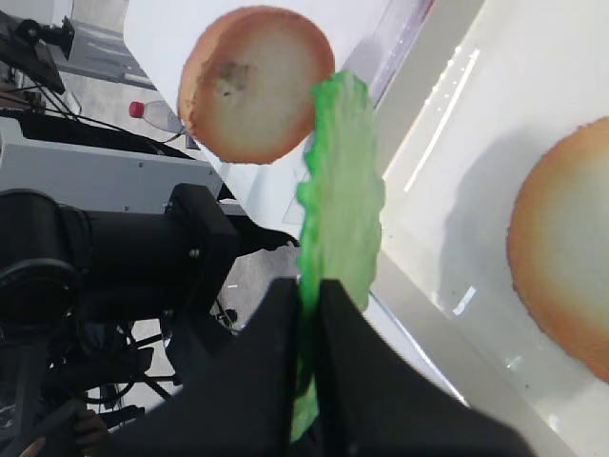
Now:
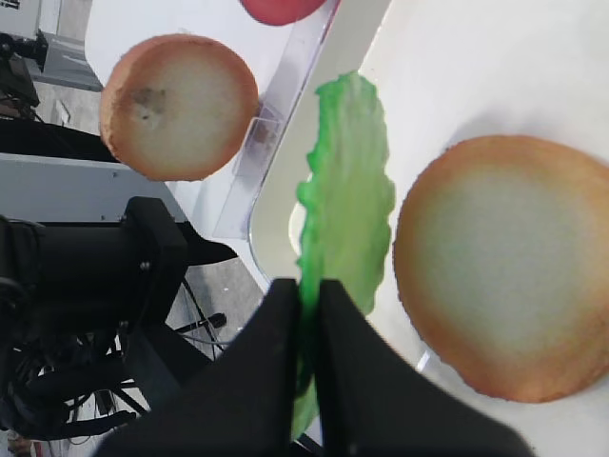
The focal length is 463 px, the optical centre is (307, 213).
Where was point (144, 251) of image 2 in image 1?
[193, 239]
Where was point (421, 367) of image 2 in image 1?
[530, 363]
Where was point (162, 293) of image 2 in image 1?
[209, 282]
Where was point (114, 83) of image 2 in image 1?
[200, 55]
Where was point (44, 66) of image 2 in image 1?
[69, 53]
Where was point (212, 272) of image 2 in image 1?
hidden
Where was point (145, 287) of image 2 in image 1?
[192, 275]
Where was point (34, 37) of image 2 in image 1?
[60, 24]
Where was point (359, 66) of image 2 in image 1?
[458, 42]
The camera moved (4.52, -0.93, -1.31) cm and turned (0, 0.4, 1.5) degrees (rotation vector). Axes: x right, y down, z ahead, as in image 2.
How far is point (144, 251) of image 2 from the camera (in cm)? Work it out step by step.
In image 1: (193, 239)
Lens distortion: small
With the camera's turn undone = (193, 239) rotated by (0, -0.4, -1.5) degrees = (190, 242)
Shift in x = 190 - 144 = 46 px
Pixels from centre = 190 - 307 = -117 px
Depth = (focal length * move right - pixels from centre * move ahead) / shift = (463 * 4.52 - (-117) * (-1.31)) / 46 = (2092.76 - 153.27) / 46 = 1939.49 / 46 = 42.2 cm
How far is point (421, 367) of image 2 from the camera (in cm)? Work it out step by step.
In image 1: (530, 363)
Lens distortion: small
With the camera's turn undone = (530, 363) rotated by (0, -0.4, -1.5) degrees = (530, 357)
Shift in x = 530 - 421 = 109 px
Pixels from centre = 530 - 307 = 223 px
Depth = (focal length * move right - pixels from centre * move ahead) / shift = (463 * 4.52 - 223 * (-1.31)) / 109 = (2092.76 - (-292.13)) / 109 = 2384.89 / 109 = 21.9 cm
